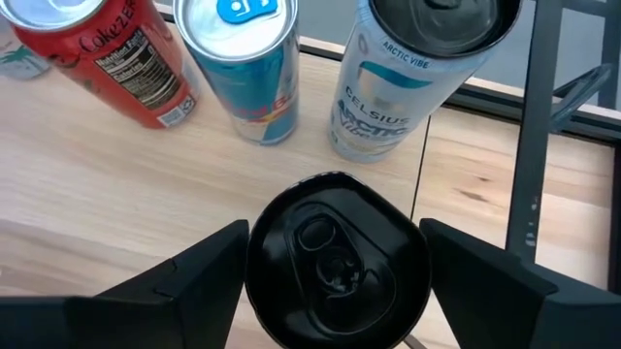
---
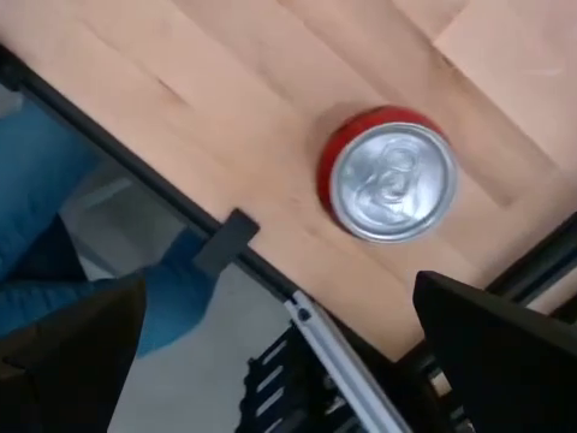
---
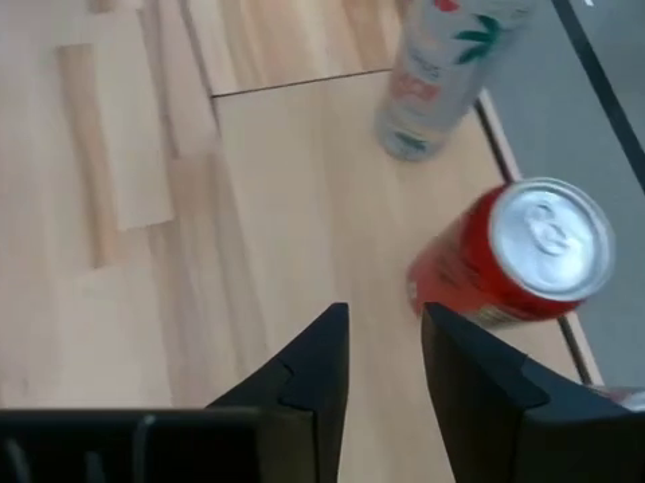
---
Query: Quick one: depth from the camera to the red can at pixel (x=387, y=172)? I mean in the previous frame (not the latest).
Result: 6.3 inches
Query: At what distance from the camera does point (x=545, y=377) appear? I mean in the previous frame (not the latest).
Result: 2.8 inches
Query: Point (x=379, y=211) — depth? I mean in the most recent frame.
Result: 12.3 inches
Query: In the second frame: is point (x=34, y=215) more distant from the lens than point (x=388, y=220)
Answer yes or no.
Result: yes
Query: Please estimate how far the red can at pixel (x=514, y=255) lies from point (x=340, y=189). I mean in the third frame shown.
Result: 6.3 inches
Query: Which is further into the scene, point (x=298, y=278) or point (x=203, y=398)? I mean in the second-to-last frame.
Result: point (x=203, y=398)
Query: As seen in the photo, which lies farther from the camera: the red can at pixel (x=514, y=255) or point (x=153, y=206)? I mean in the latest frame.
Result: point (x=153, y=206)
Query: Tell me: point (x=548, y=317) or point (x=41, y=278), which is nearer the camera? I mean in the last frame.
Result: point (x=548, y=317)
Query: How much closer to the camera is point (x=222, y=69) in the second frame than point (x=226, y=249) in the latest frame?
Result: 3.0 inches
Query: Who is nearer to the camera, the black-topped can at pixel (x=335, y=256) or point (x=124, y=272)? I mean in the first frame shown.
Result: the black-topped can at pixel (x=335, y=256)
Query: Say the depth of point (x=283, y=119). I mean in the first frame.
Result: 8.4 inches
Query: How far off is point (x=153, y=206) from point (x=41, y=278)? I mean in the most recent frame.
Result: 3.7 inches
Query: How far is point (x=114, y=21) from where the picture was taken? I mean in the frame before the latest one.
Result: 10.1 inches
